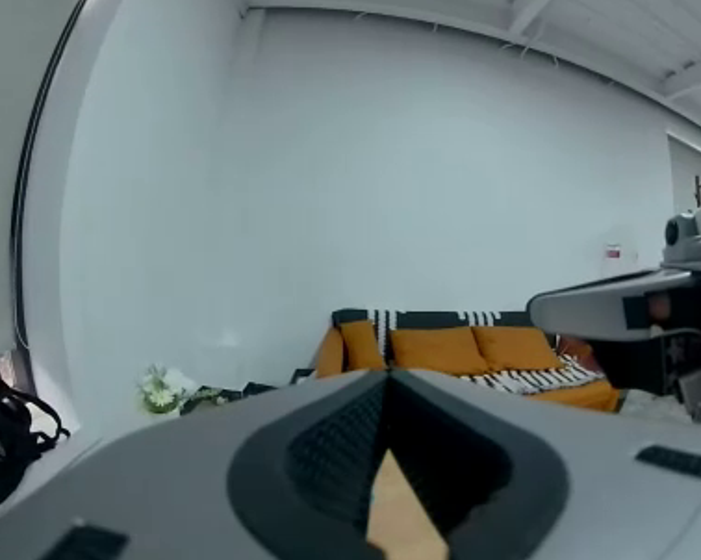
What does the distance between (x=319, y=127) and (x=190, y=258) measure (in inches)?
44.36

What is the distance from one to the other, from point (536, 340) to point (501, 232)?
2.521 feet

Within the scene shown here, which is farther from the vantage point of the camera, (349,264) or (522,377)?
(349,264)

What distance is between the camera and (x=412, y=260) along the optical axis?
1754 mm

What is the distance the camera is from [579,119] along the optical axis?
158.4 centimetres

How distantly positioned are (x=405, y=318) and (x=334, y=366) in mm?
654

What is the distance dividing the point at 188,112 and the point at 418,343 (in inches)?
70.41

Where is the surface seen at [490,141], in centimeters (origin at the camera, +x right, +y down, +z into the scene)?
(96.7, -94.8, 163.2)

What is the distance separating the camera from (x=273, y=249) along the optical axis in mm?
1737

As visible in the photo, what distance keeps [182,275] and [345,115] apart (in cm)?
137.8

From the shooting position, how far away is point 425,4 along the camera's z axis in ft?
4.37

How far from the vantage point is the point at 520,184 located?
1675mm

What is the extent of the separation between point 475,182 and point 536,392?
1332 mm

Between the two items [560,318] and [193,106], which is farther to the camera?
[193,106]

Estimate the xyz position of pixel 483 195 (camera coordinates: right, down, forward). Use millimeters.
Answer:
(893, -557, 1690)

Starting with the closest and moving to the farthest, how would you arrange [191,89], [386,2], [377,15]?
1. [191,89]
2. [386,2]
3. [377,15]

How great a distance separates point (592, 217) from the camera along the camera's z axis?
170.2 cm

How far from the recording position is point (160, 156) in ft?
3.63

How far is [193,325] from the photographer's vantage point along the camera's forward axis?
1.62m

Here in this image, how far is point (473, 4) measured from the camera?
51.71 inches

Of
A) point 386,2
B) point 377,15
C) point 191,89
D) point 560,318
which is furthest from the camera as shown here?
point 377,15

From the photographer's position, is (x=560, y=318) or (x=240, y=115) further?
(x=240, y=115)

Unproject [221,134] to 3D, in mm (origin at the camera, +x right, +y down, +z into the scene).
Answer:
(-871, -923, 1616)
